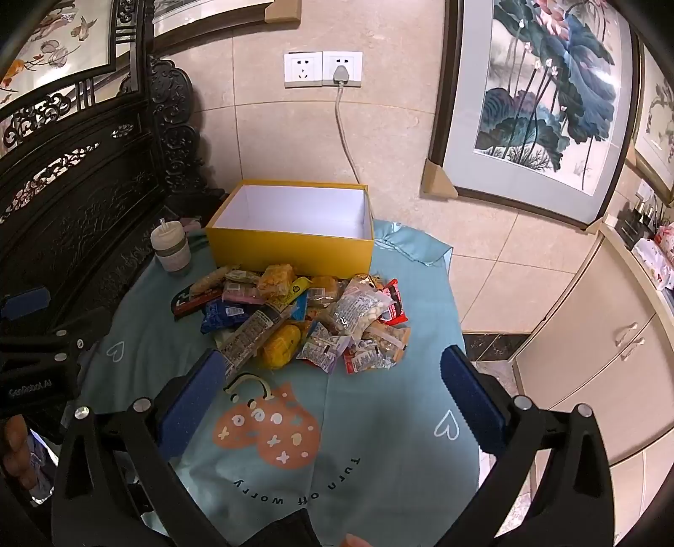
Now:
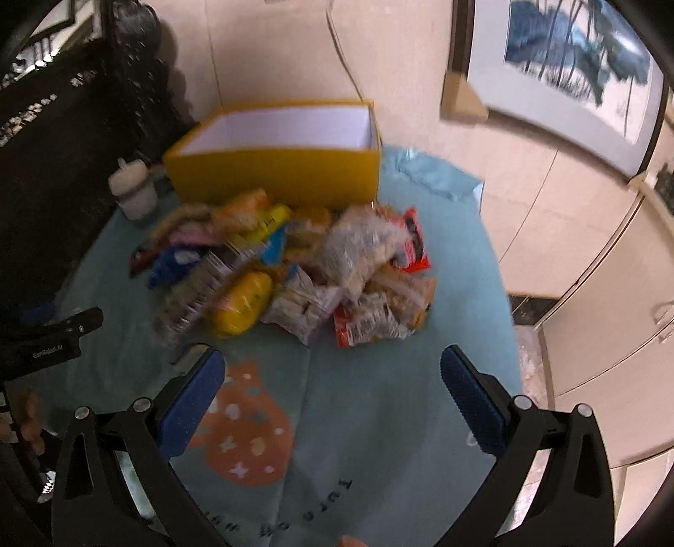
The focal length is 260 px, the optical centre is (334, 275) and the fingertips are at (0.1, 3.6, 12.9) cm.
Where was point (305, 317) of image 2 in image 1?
[326, 355]
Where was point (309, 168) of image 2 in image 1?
[321, 249]
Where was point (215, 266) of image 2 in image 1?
[263, 320]
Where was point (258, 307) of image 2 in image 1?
[293, 349]
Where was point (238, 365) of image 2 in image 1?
[277, 387]
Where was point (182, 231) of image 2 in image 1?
[228, 291]
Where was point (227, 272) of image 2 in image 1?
[271, 324]
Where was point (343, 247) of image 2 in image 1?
[349, 310]
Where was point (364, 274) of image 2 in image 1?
[362, 327]
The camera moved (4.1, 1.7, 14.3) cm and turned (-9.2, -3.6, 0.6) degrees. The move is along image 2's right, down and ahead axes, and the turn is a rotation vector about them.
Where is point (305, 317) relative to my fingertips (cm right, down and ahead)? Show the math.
Same point in image 1: (326, 355)
Lens distortion: small
Without the rotation = (326, 355) rotated by (9.2, 3.6, -0.6) degrees = (343, 311)
Shift in x = 343 - 305 = 38 px
Pixels from centre = 343 - 334 = 9 px
Depth = (focal length × move right - pixels from centre × move ahead) / shift = (260 × 4.1 - 9 × 14.3) / 38 = (1066 - 128.7) / 38 = 937.3 / 38 = 24.7 cm
Right of the camera = (x - centre x) × depth / focal length = (305 - 334) × 24.7 / 260 = -2.8 cm
Down from the camera = (y - centre y) × depth / focal length = (317 - 275) × 24.7 / 260 = 4.0 cm
Offset = (right, down, depth) - fingertips = (-2.8, 4.0, 24.7) - (0.1, 3.6, 12.9) = (-2.9, 0.4, 11.8) cm
Would the fingertips close on that exact spot? no
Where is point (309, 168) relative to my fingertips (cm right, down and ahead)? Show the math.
Same point in image 1: (321, 249)
Lens distortion: too large to triangulate
Depth by eye ≈ 31.3 cm
Right of the camera ≈ -3.2 cm
Down from the camera ≈ -13.7 cm
Offset = (right, down, depth) - fingertips = (-3.2, -13.7, 31.3) - (0.1, 3.6, 12.9) = (-3.3, -17.3, 18.4) cm
Would the fingertips close on that exact spot? no
